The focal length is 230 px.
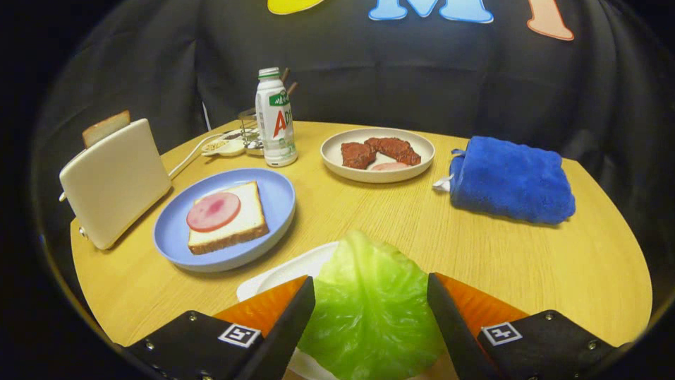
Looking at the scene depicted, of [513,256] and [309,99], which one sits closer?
[513,256]

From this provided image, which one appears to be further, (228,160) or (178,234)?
(228,160)

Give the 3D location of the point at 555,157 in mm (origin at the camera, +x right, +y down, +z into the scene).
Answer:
(320, -57, 225)

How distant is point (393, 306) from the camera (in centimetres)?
12.9

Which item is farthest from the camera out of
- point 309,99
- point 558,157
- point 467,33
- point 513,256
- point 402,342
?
point 309,99

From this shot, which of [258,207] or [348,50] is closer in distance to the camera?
[258,207]

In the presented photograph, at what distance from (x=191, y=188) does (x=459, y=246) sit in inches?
15.59

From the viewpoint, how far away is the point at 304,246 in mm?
259

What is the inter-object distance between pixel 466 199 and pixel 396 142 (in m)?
0.232

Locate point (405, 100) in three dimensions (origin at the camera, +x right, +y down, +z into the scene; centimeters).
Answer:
(18.9, -29.9, 60.5)

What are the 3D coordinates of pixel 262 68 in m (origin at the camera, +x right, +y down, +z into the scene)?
(-0.302, -0.514, 0.721)

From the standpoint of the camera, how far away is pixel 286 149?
16.58 inches

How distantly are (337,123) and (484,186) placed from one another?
1.747ft

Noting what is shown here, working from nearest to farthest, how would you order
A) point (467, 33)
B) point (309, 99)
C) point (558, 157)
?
1. point (558, 157)
2. point (467, 33)
3. point (309, 99)

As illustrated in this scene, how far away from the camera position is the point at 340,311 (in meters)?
0.133

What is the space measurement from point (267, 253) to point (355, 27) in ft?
2.307

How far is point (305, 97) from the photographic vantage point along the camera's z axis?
2.383ft

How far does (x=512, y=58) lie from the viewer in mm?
389

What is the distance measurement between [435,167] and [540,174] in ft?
0.637

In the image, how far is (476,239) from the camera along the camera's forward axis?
227 millimetres

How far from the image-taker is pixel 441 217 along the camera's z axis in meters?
0.270

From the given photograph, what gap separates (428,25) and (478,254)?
65.3 centimetres

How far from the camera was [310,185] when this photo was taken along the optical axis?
37.8cm
